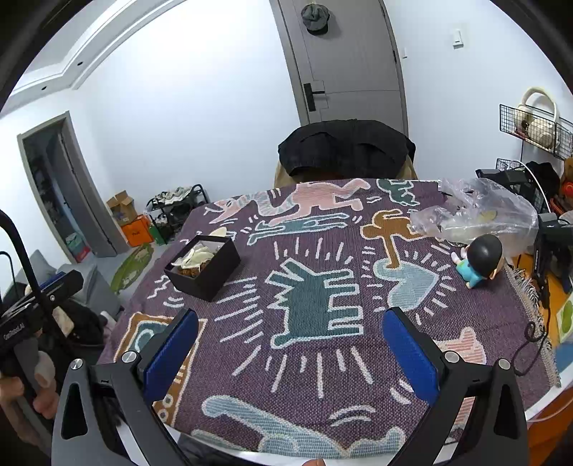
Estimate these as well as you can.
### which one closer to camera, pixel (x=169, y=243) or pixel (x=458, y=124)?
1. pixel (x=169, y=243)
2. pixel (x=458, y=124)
2.

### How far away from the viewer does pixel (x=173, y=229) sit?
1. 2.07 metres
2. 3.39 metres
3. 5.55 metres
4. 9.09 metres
1.

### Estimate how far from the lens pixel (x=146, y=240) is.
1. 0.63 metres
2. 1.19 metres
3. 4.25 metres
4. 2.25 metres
4.

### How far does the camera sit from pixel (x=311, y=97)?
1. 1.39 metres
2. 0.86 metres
1.

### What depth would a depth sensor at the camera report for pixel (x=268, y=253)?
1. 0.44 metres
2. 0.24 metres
1.

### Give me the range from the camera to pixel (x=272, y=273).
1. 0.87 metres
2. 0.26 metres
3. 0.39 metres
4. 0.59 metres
3.

